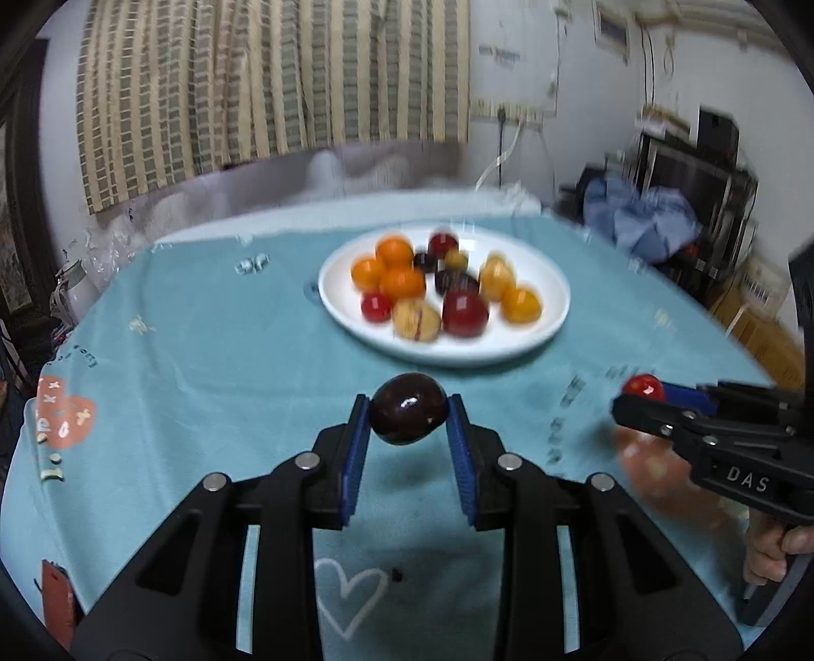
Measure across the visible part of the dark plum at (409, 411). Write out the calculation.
Real size ≈ 2.6 cm
Endpoints: (388, 381), (426, 436)
Apparent size = √((426 - 388)² + (436 - 381)²) = 67 px
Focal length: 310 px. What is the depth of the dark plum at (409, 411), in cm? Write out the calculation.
Distance from the camera = focal length · real size / apparent size = 310 · 2.6 / 67 = 12.0 cm
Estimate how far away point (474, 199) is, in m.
0.606
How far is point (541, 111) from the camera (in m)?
0.993
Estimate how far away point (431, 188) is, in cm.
111.4
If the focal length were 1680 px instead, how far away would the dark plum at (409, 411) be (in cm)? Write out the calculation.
Distance from the camera = focal length · real size / apparent size = 1680 · 2.6 / 67 = 65.2 cm
